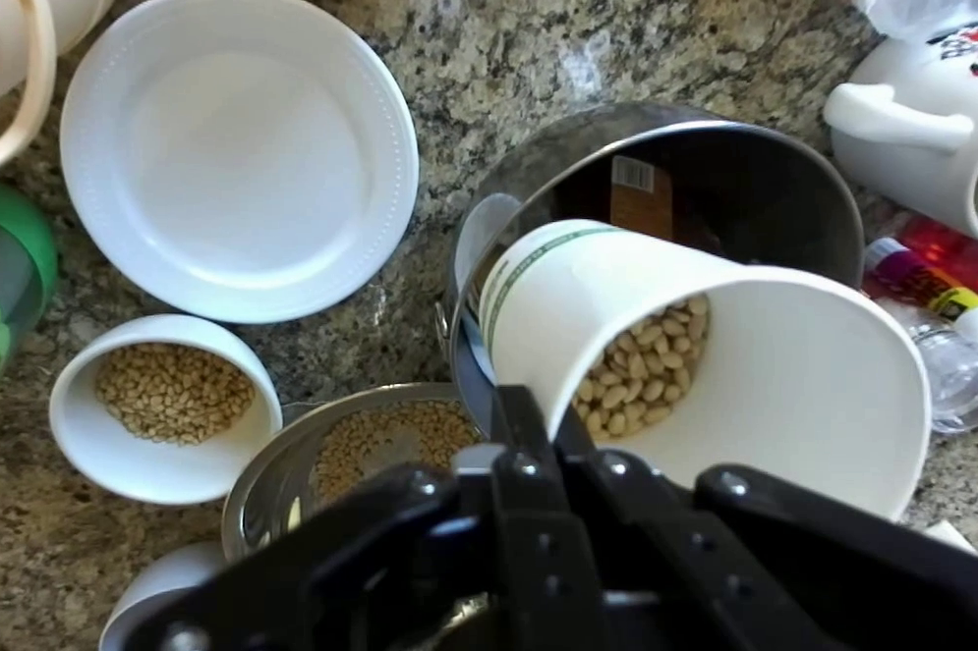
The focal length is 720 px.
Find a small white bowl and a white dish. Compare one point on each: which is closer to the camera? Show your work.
Small white bowl: at (156, 472), depth ~ 46.5 cm
White dish: at (239, 138), depth ~ 39.1 cm
Depths: 39.1 < 46.5
Answer: white dish
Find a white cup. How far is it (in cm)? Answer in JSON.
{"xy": [921, 114], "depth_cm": 34.4}
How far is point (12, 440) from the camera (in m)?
0.495
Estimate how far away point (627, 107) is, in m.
0.333
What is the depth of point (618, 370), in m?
0.230
